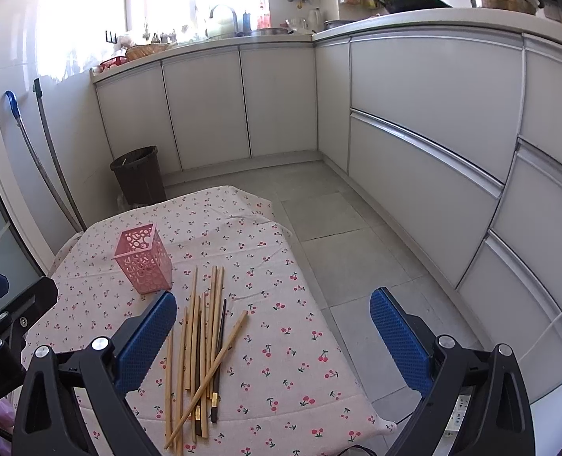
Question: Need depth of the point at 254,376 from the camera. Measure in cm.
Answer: Roughly 27.0 cm from the viewpoint.

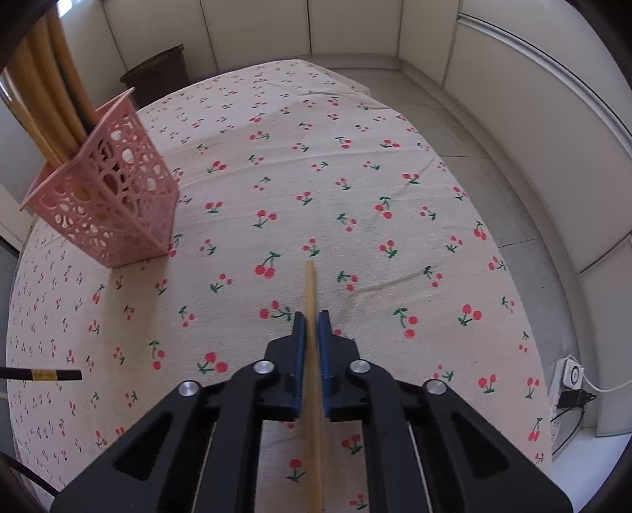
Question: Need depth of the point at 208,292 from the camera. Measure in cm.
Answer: Roughly 13.8 cm from the viewpoint.

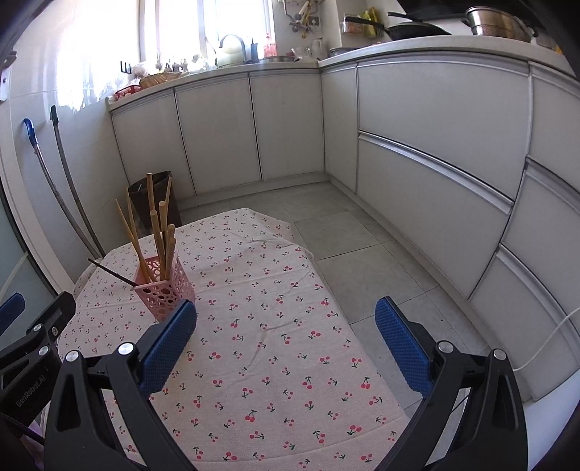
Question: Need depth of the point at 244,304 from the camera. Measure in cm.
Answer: Roughly 36.7 cm from the viewpoint.

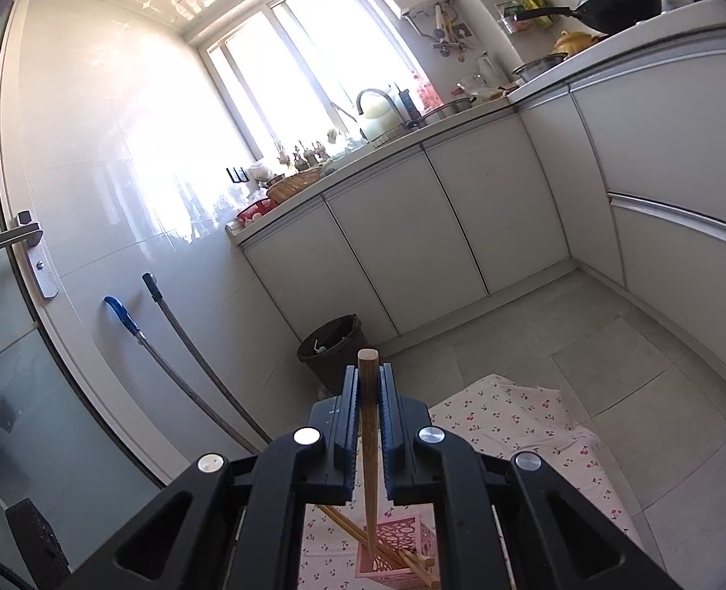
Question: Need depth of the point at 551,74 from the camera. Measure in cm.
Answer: Roughly 54.1 cm from the viewpoint.

